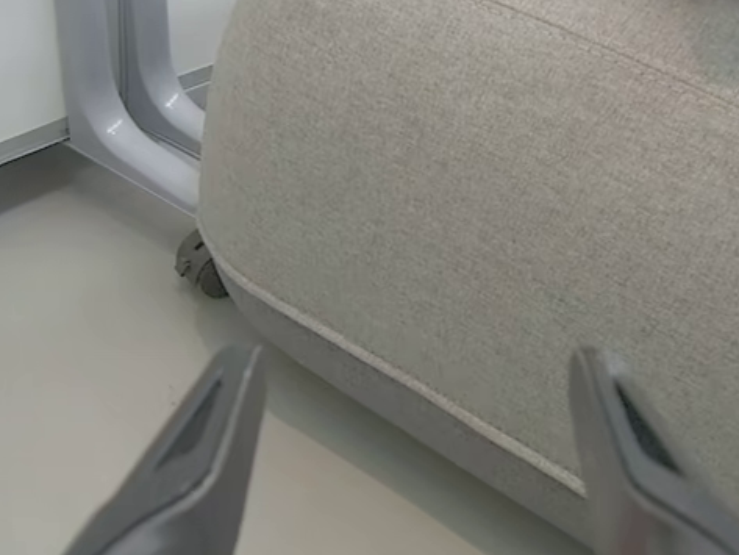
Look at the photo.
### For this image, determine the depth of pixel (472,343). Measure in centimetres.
Roughly 40.8 cm.

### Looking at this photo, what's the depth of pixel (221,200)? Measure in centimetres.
Somewhere near 47.8 cm.

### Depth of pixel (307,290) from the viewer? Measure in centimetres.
I'd say 46.1 cm.

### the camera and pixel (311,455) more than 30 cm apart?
Yes.

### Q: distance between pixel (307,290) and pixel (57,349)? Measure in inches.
approx 8.8 in

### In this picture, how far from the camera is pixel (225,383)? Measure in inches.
3.9 in or so.

